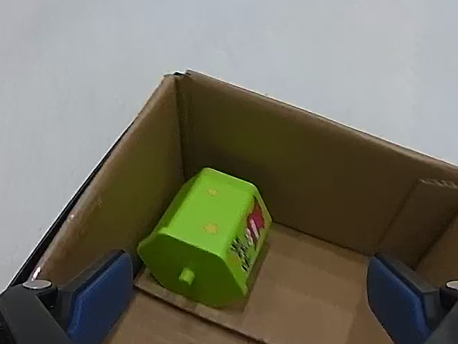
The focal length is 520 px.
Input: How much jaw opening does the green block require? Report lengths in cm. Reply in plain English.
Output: Around 5 cm, I'd say.
